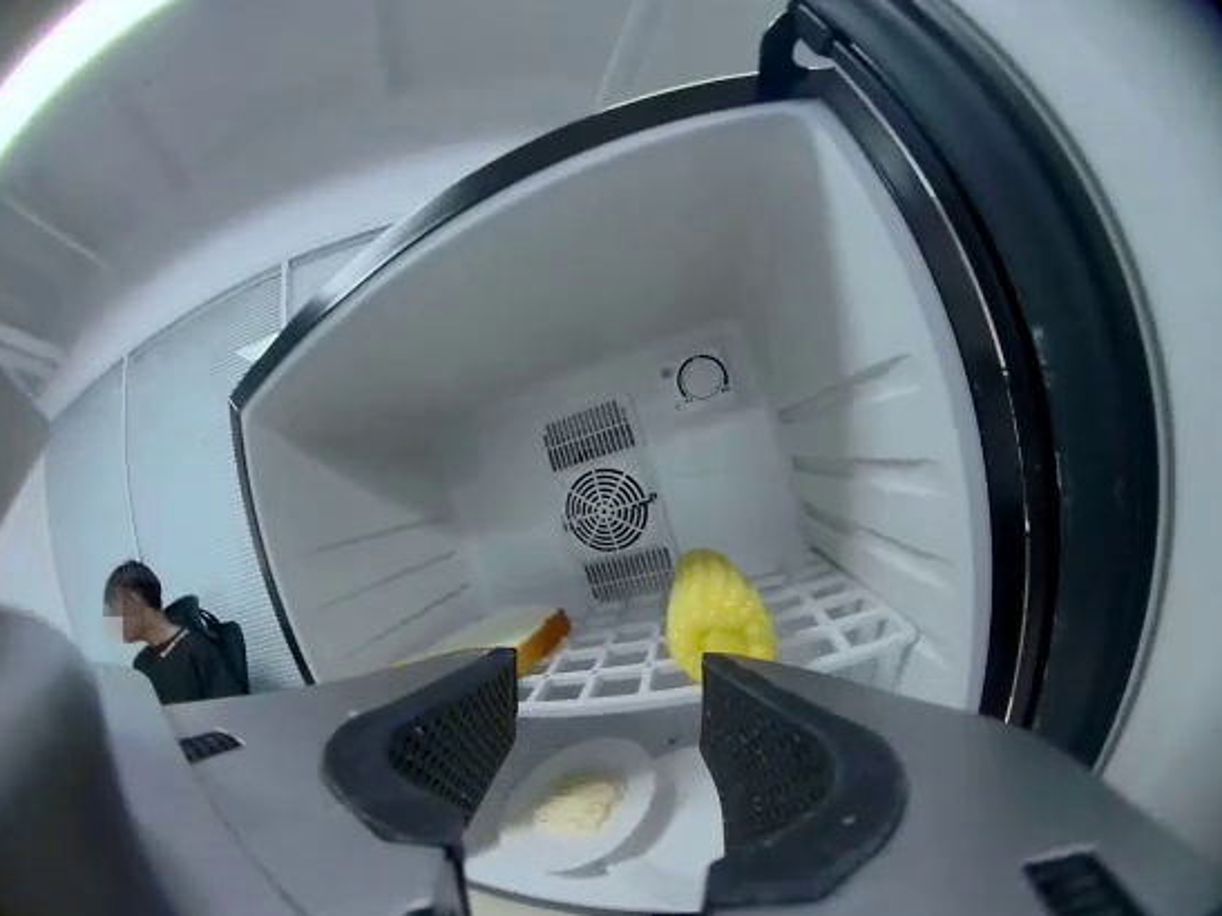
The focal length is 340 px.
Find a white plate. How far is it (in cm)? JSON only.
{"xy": [577, 803], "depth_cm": 22.5}
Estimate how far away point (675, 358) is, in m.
0.289
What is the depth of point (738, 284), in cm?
20.4
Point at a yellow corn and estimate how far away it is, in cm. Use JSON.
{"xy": [715, 608], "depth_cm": 13.4}
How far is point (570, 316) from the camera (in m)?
0.206
